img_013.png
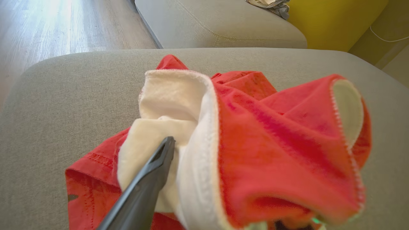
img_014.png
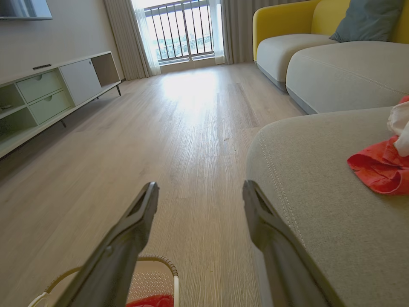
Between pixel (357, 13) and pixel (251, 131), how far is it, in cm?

100.9 centimeters.

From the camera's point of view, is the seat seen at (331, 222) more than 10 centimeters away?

Yep.

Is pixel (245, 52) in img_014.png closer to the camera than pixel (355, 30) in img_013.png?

Nope.

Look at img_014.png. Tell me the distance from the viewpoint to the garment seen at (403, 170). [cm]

24.1 centimeters.

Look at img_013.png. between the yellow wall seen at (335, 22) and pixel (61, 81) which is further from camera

The yellow wall seen at (335, 22).

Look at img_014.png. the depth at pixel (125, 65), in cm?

329.8 centimeters.

